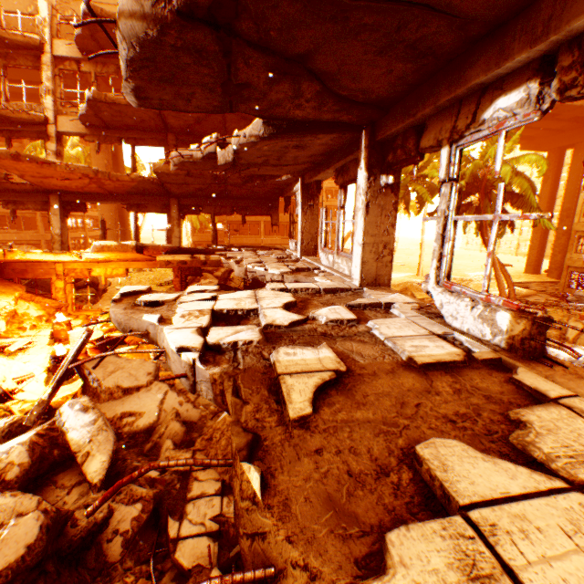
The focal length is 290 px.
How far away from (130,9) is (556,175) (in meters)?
46.9

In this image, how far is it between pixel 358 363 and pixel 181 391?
6261 mm

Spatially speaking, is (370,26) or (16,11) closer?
(370,26)

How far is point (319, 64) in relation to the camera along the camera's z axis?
116 inches

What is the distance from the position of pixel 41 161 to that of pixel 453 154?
1254 cm

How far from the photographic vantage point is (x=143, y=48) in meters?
2.66

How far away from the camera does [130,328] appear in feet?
11.9

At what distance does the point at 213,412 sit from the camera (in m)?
6.81

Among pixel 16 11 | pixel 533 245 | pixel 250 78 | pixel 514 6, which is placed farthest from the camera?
pixel 533 245

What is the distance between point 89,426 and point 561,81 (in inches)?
264

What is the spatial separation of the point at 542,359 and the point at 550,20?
8.03ft

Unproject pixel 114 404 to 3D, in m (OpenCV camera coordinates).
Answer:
(-3.86, 2.45, 6.34)

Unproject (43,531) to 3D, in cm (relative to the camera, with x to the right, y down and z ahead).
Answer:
(-262, 253, 308)

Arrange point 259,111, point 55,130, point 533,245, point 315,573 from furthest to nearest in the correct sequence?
point 533,245
point 55,130
point 259,111
point 315,573

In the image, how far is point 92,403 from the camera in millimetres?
4945

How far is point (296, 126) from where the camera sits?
4.64 metres

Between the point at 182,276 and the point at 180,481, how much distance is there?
424 inches

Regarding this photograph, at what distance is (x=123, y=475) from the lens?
459cm

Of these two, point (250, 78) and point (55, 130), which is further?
point (55, 130)

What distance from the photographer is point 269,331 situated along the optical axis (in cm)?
310

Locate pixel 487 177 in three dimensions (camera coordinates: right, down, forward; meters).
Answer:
(15.30, -8.95, 22.83)

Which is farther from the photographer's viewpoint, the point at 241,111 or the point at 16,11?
the point at 16,11

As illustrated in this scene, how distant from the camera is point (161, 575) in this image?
12.1ft
